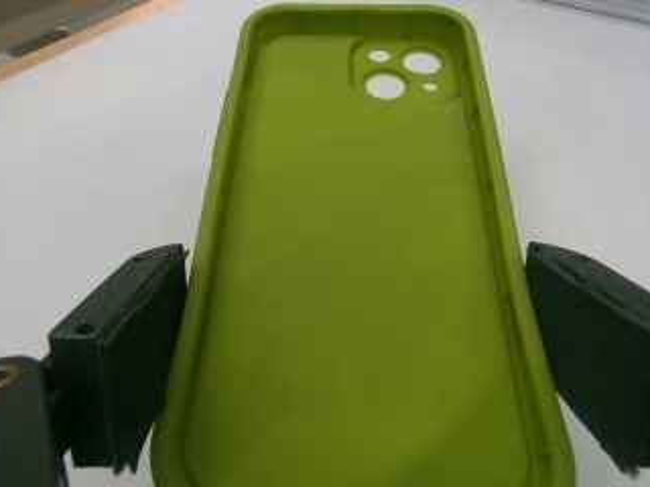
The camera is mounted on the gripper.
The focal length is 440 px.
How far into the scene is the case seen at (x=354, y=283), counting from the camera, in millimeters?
I'd say 95 mm.
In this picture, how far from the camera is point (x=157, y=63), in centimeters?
About 31.5 cm from the camera.
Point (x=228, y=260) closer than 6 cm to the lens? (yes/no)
no
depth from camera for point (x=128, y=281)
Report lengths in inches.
It's 3.1 in away.
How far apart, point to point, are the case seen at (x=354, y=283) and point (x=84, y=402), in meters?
They're about 0.055 m apart.
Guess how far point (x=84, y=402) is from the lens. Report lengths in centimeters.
6.3 cm or so.
